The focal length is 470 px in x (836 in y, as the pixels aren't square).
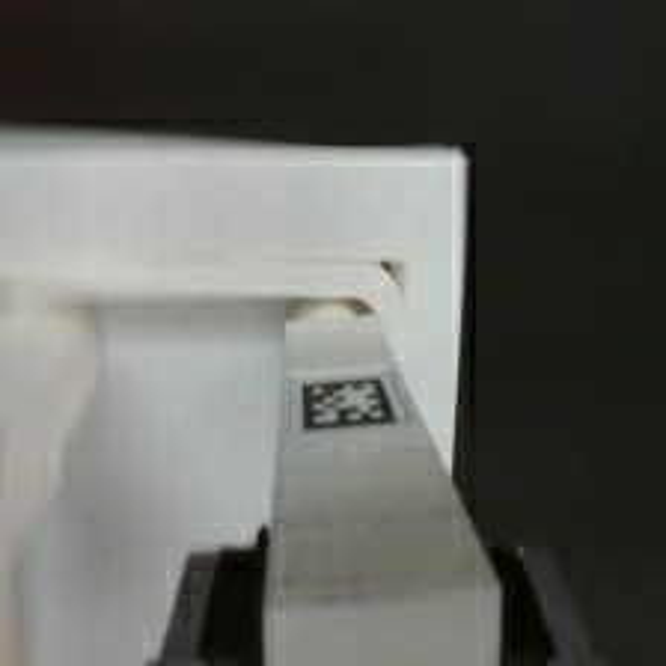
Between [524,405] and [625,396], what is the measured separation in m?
0.05

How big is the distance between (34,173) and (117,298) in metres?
0.04

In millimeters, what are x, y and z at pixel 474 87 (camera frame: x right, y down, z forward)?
(54, -54, 187)

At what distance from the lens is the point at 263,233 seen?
15.7cm

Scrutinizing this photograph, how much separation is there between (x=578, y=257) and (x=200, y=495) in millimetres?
171

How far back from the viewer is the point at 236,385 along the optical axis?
0.19 meters

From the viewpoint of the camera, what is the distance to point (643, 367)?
0.22 m

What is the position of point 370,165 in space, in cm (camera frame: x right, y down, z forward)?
(1.1, -3.1, 15.8)

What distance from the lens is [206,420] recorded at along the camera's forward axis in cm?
19.2

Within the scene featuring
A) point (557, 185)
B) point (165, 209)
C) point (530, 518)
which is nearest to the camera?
point (165, 209)

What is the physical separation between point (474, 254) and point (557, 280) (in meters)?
0.04

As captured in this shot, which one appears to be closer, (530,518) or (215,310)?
(215,310)

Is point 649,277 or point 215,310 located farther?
point 649,277

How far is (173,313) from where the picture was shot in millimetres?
184

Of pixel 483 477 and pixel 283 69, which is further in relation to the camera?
pixel 483 477

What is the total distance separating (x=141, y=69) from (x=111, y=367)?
6.5 centimetres

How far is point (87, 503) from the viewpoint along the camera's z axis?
191 millimetres

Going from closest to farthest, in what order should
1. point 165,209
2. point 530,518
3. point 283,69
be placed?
1. point 165,209
2. point 283,69
3. point 530,518

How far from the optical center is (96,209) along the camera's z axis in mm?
151

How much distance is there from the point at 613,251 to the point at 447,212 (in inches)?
3.61

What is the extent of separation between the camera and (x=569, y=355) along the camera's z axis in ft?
0.69

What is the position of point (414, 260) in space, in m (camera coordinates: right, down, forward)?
(0.027, -0.013, 0.165)

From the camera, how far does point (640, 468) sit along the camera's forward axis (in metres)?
0.22
